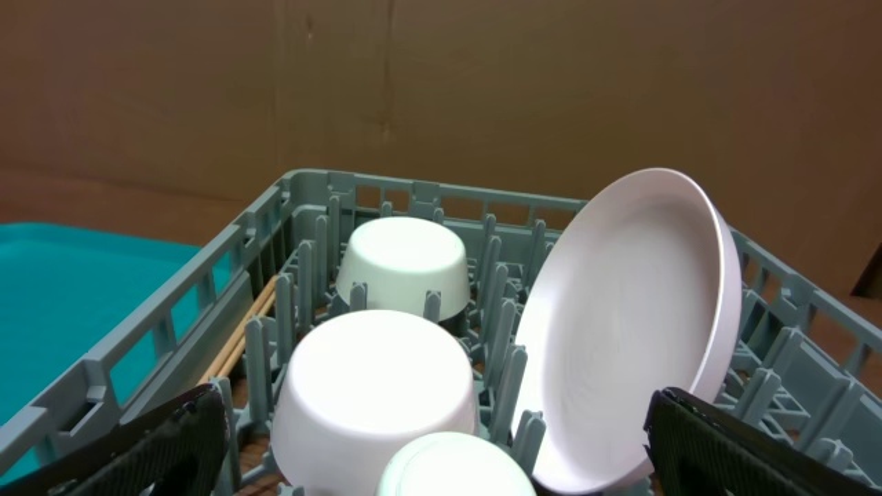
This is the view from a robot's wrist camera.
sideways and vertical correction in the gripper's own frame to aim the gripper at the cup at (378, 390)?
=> Left 3.0 cm / down 8.6 cm.
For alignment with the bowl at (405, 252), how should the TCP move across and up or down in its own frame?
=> Left 2.7 cm / down 8.2 cm.
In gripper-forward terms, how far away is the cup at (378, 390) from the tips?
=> Approx. 9.9 cm.
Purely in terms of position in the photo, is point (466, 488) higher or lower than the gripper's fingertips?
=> Lower.
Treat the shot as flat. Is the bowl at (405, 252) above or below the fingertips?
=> Above.
